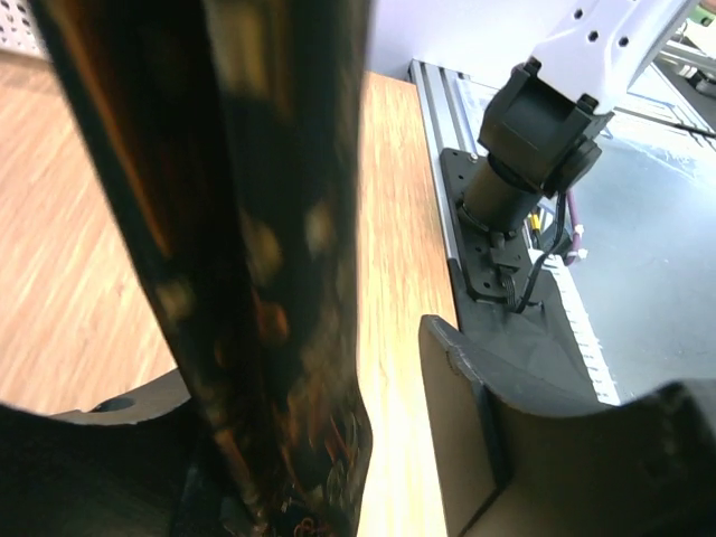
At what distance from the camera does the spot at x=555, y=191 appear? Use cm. ~34.5 cm
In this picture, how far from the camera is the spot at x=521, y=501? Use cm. ~6.7 cm
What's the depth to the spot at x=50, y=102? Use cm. ~37.6 cm
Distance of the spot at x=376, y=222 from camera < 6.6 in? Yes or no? No
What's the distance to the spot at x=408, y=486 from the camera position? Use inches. ~10.3 in
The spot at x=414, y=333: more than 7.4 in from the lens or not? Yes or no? Yes
